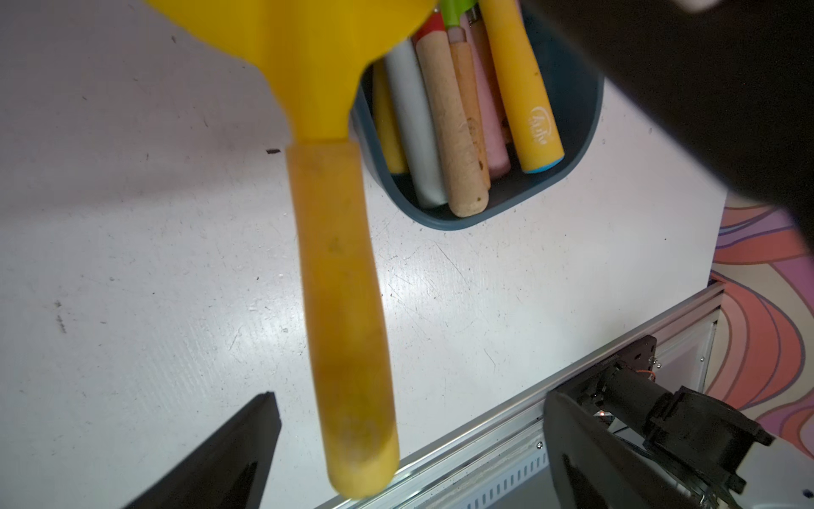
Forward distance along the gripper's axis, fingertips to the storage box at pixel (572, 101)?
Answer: about 6.2 in
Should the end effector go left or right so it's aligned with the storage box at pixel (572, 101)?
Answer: right
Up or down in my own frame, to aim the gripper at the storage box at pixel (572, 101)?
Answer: up
